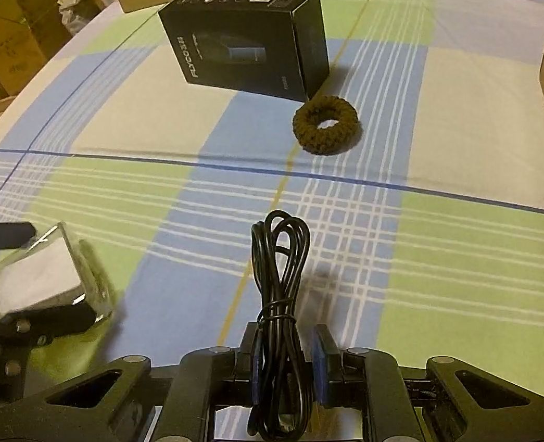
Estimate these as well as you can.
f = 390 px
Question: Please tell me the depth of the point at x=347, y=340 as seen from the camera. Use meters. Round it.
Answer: Depth: 0.18 meters.

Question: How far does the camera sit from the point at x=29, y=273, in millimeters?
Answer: About 202 millimeters.

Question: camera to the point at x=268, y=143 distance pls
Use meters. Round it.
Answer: Close to 0.27 meters.

